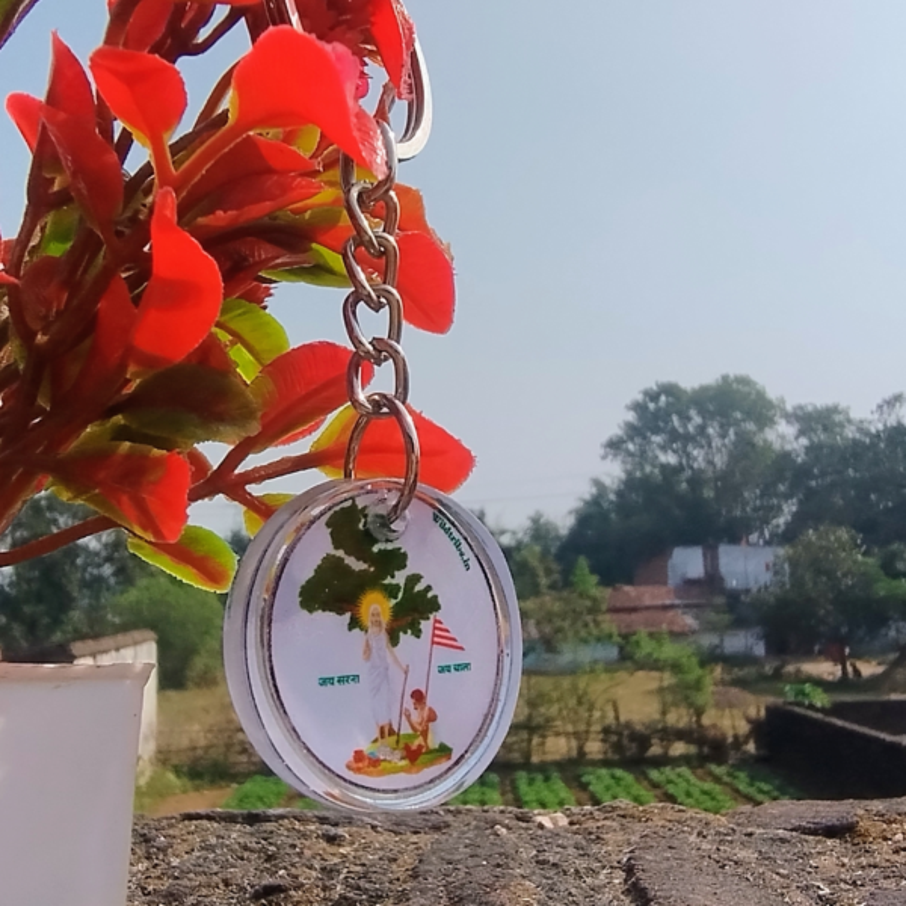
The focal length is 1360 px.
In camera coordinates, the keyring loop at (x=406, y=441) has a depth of 6 inches.
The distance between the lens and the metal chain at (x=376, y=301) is 6 inches.
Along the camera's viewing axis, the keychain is 7 inches out.
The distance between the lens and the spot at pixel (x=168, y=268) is 6 inches.
